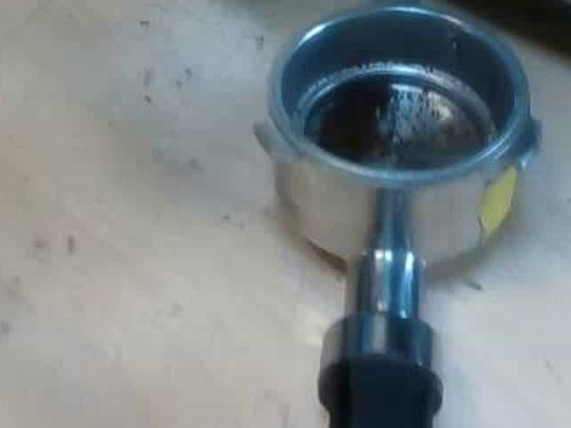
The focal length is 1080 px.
distance camera to the wooden table at (57,181) = 27.3 centimetres.
the holder at (400,137) behind pixel (334,414) (depth) = 4.4 centimetres.
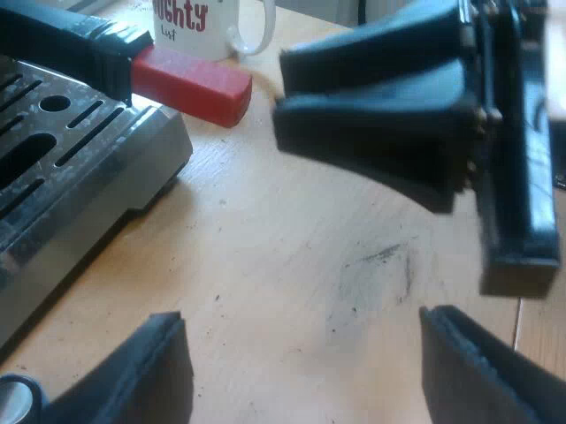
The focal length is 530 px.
distance camera to the worktop at (292,238) = 36.7 centimetres.
pixel (149,196) behind pixel (535,26) (depth) = 17.9 centimetres.
